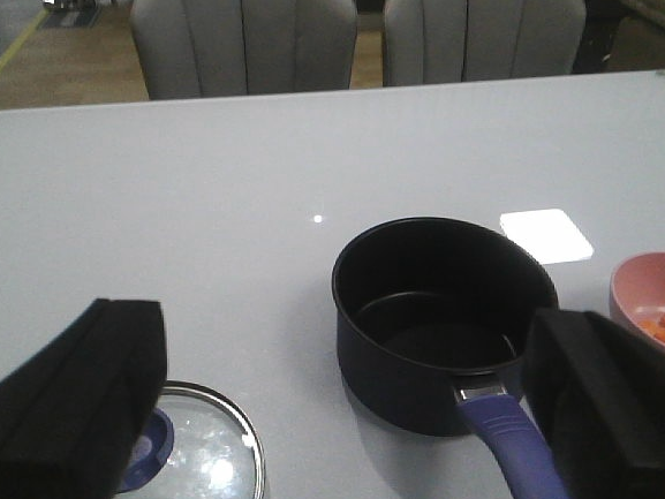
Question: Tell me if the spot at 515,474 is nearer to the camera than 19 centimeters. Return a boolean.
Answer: false

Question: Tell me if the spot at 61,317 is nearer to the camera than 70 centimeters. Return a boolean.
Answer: true

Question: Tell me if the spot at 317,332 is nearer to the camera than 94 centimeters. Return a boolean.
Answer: true

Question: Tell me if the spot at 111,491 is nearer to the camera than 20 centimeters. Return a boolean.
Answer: true

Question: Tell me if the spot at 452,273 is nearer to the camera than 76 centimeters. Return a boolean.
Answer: true

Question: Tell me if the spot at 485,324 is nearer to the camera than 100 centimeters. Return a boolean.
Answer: true

